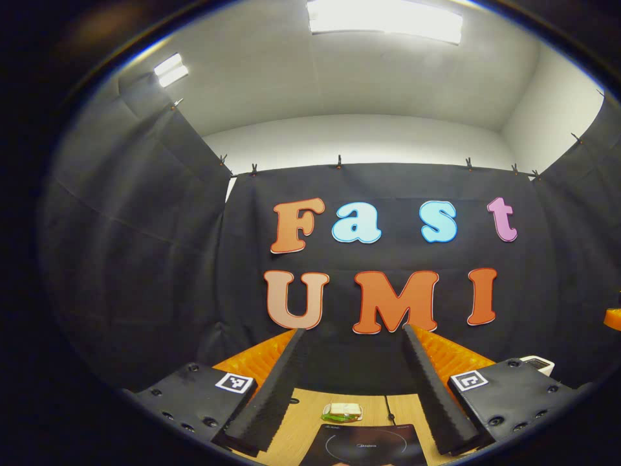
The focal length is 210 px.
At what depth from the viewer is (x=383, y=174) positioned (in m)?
1.030

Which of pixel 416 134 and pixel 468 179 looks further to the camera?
pixel 416 134

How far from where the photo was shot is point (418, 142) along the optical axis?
6.124ft

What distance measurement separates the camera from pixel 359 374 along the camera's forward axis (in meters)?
0.667

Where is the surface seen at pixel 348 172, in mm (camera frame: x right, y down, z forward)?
(205, -383, 1092)

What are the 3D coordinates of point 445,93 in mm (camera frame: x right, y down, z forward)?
(1485, -1942, 1523)

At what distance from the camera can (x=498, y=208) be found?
757mm

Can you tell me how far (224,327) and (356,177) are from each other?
1111mm

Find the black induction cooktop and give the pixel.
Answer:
(365, 446)

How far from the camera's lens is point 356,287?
0.822 metres

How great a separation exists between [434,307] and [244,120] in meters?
2.879

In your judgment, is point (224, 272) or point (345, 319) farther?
point (224, 272)

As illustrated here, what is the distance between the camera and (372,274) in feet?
2.693

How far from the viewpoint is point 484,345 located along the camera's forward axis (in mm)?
526

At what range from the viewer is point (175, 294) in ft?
2.197

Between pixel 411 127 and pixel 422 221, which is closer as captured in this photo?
pixel 422 221

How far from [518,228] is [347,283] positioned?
0.980m

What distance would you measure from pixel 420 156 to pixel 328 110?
128.1 cm

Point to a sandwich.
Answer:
(343, 411)
